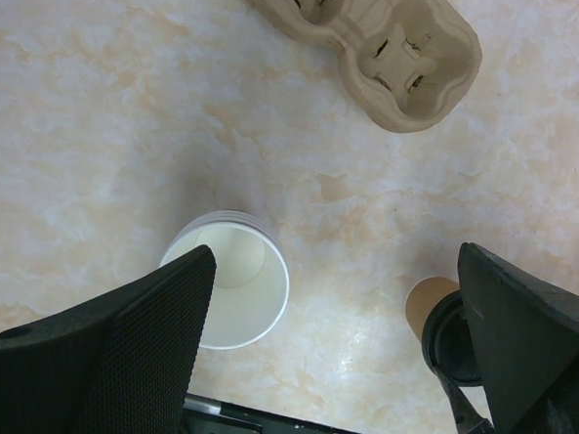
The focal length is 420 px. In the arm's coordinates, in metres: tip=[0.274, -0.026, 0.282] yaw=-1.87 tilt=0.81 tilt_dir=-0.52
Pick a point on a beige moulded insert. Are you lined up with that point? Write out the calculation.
Beige moulded insert: pixel (402, 38)
Going straight down, the gripper lands at: (273, 196)
Gap right in the image ≈ 0.113 m
Gap up in the image ≈ 0.145 m
Image right, in the arm's axes = (cos(yaw), sin(yaw)) = (cos(-1.87), sin(-1.87)) = (-0.295, -0.956)
Image up, in the arm's axes = (-sin(yaw), cos(yaw)) = (0.956, -0.295)
Move = gap right · image right + gap up · image up = 0.113 · (-0.295, -0.956) + 0.145 · (0.956, -0.295) = (0.105, -0.151) m
Goal = tip + move = (0.274, -0.026) + (0.105, -0.151) = (0.379, -0.177) m
Distance to move = √(0.105² + (-0.151)²) = 0.184 m
Lined up (within 0.02 m)? 0.184 ≥ 0.02, so no
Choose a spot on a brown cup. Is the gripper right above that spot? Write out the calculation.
Brown cup: pixel (434, 287)
Going straight down, the gripper lands at: (273, 196)
Gap right in the image ≈ 0.150 m
Gap up in the image ≈ -0.088 m
Image right, in the arm's axes = (cos(yaw), sin(yaw)) = (cos(-1.87), sin(-1.87)) = (-0.295, -0.956)
Image up, in the arm's axes = (-sin(yaw), cos(yaw)) = (0.956, -0.295)
Move = gap right · image right + gap up · image up = 0.150 · (-0.295, -0.956) + (-0.088) · (0.956, -0.295) = (-0.128, -0.117) m
Goal = tip + move = (0.274, -0.026) + (-0.128, -0.117) = (0.146, -0.143) m
Distance to move = √((-0.128)² + (-0.117)²) = 0.173 m
Lined up (within 0.02 m)? 0.173 ≥ 0.02, so no
